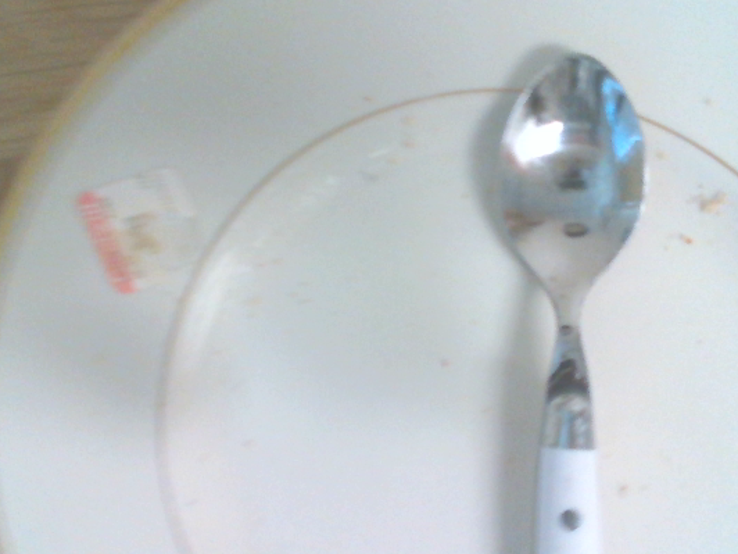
> Let me know the depth of the spot at (x=680, y=200). Reply in plain English.
The camera sees the spot at (x=680, y=200) at a depth of 21.9 cm.
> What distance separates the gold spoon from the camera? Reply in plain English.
I can't spot any gold spoon.
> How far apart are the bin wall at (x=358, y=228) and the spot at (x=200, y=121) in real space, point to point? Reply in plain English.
The camera can't see the bin wall from here.
> Where in the image do you see the spoon, and how far from the camera (in cm)?
(x=570, y=232), 21.5 cm
> Where in the image do you see the small sticker, and how far from the camera (in cm)?
(x=142, y=232), 21.6 cm
